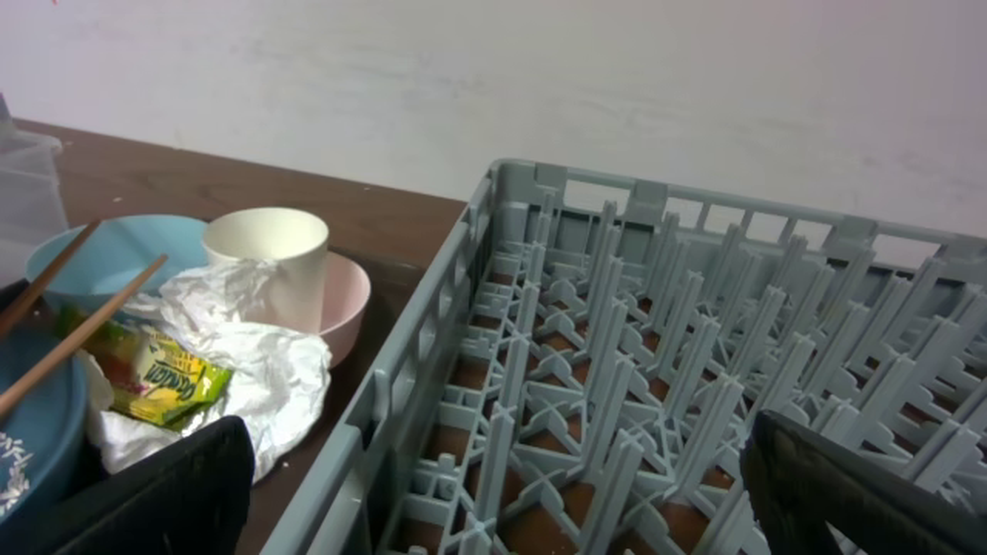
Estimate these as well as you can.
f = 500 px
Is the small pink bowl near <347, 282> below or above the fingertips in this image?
Above.
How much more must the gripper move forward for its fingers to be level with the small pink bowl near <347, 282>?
26.9 centimeters.
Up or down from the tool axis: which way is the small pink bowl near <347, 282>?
Down.
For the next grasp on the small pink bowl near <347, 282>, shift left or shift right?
Left.
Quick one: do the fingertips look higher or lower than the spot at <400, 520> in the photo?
Higher.
